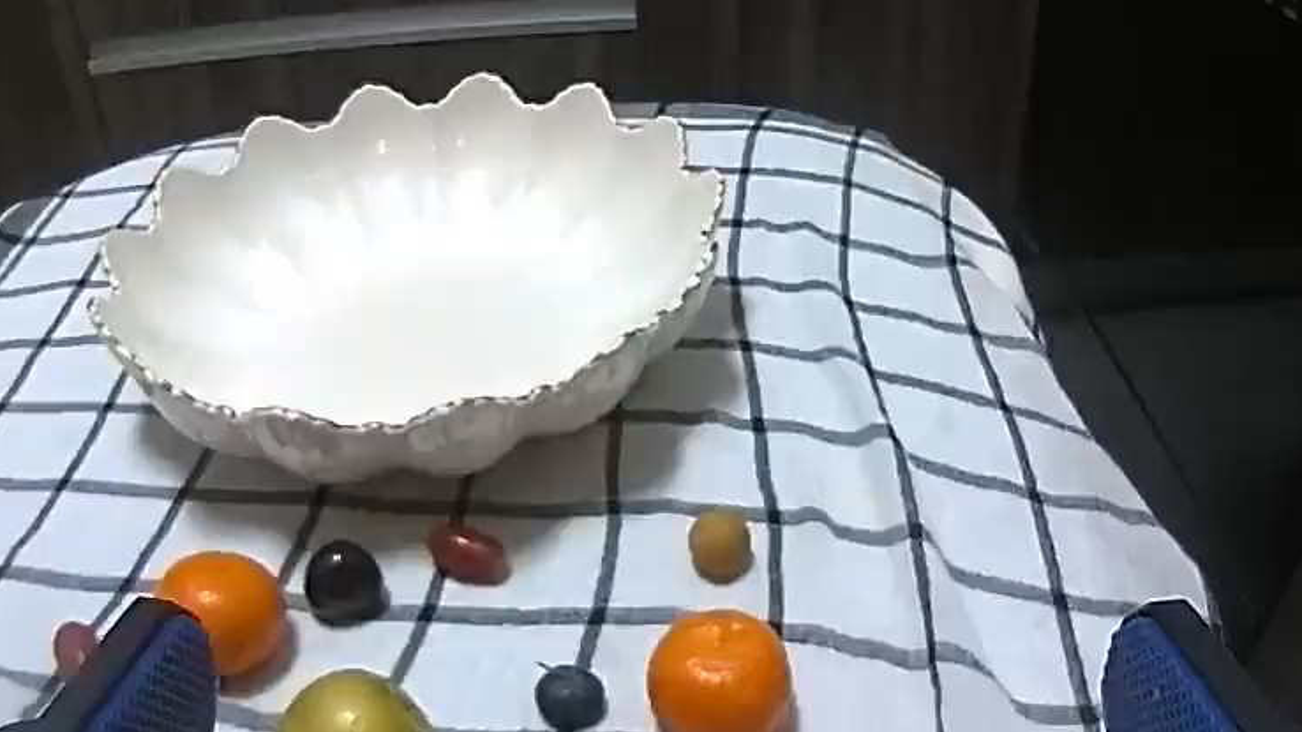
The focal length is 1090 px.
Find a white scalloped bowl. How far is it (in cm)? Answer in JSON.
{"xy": [452, 281], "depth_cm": 52.7}
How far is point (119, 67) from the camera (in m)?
1.020
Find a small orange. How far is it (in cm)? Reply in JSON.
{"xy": [717, 679], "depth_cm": 29.7}
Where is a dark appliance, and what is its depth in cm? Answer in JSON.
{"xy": [1265, 2], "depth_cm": 60.5}
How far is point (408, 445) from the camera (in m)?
0.362
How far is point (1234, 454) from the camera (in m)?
0.703
